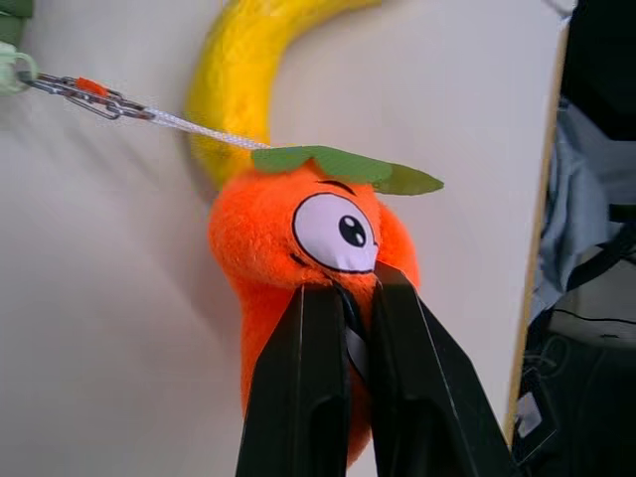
Query: i need the depth for point (331, 296)
Answer in inches. A rough figure will do. Say it as you would aloud.
Result: three inches
Query: What's the depth to the orange plush toy at (298, 258) (inches)? A rough figure will do. Say it as you would aloud.
Result: three inches
Query: what depth is point (363, 178) at
Answer in inches. A rough figure will do. Say it as you would aloud.
Result: four inches
Query: What distance is there between point (331, 296) and point (318, 199) (inches)? A rough figure will do. Say it as you would aloud.
Result: one inch
Query: How far is point (340, 242) from me, looking through this camera (inches)? A rough figure will do. Say it as you would aloud.
Result: three inches
